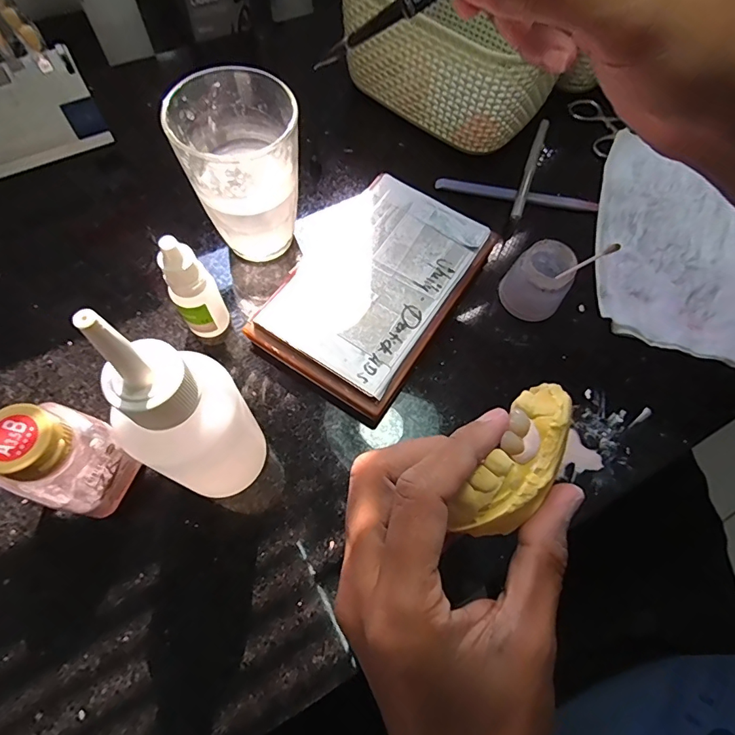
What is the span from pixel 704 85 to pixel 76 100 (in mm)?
370

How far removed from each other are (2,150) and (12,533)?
26.1 cm

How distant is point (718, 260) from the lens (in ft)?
1.057

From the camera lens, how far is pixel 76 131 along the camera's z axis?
0.326 m

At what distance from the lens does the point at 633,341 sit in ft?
0.957

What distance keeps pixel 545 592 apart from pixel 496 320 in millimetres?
177

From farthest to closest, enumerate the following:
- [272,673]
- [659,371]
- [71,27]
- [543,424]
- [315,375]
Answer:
[71,27], [659,371], [315,375], [272,673], [543,424]

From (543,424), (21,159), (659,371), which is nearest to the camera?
(543,424)

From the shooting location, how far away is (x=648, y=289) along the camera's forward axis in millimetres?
309

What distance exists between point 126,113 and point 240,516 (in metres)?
0.452

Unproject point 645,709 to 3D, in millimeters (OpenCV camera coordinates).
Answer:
(181, 223, 294)

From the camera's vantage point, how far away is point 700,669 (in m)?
0.285

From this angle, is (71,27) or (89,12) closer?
(89,12)

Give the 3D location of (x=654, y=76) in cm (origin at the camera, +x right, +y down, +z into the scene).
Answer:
(9.5, -9.6, 14.9)

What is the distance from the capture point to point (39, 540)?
0.229 meters

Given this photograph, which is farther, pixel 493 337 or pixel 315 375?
pixel 493 337

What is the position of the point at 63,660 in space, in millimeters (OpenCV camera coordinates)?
(-141, 137, 210)

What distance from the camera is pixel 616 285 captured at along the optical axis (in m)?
0.309

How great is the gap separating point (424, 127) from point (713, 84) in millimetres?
238

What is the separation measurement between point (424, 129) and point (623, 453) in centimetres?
27.6

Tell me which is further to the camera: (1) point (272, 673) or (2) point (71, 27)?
(2) point (71, 27)

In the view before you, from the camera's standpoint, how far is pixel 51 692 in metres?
0.204

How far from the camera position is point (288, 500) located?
24.5cm
